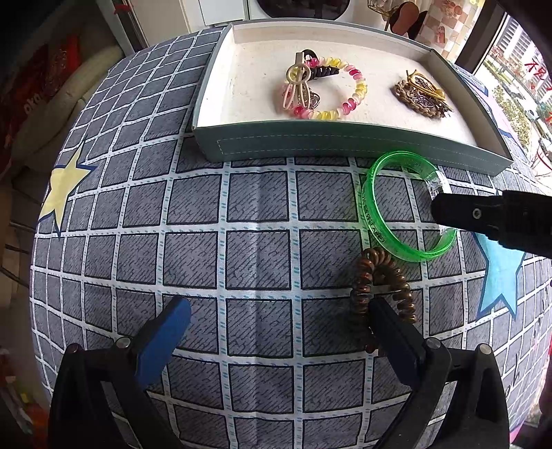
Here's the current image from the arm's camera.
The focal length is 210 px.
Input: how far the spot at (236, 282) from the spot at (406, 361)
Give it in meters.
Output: 0.095
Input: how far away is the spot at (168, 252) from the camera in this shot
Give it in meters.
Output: 0.123
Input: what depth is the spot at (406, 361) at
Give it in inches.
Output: 2.4
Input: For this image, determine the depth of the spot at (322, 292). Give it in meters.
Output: 0.115
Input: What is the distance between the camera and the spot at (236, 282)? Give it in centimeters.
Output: 11.7
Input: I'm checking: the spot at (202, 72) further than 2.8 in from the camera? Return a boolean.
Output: true
